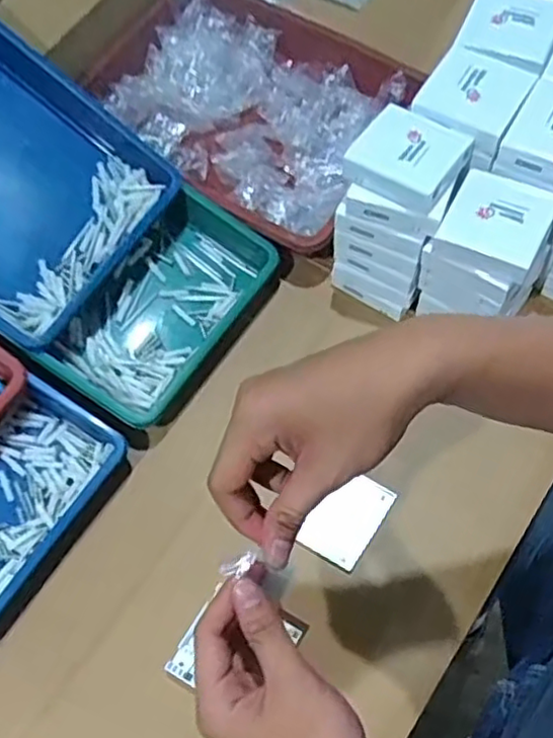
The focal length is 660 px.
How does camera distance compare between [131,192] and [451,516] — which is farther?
[131,192]

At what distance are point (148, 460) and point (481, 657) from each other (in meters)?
0.796

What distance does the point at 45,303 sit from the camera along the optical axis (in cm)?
66.5

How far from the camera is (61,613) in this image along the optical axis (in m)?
0.572

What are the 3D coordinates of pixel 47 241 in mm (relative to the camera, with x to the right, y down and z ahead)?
(-220, -111, 692)

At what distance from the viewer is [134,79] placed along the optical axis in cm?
81.6

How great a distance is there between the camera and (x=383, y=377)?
0.341 metres

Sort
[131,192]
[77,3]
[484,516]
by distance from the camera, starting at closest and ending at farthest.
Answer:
[484,516] → [131,192] → [77,3]

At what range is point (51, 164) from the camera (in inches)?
28.39

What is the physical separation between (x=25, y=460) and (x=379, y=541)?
33.8 cm

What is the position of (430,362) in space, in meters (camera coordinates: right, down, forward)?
(0.081, 0.001, 0.343)

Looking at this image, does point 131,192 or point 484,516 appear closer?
point 484,516

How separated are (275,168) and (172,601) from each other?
0.480m

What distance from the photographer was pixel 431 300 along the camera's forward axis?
66.0 cm

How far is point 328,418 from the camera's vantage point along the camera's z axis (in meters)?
0.334

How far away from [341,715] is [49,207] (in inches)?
22.38

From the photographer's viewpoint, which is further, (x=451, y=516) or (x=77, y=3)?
(x=77, y=3)

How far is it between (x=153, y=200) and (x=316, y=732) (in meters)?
0.544

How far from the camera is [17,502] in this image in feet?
1.994

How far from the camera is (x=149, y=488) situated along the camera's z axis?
0.632m

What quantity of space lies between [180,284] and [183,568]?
0.291m

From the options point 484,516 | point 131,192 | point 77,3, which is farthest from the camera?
point 77,3

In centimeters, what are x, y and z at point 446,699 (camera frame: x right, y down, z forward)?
(30.9, 60.4, 108.2)
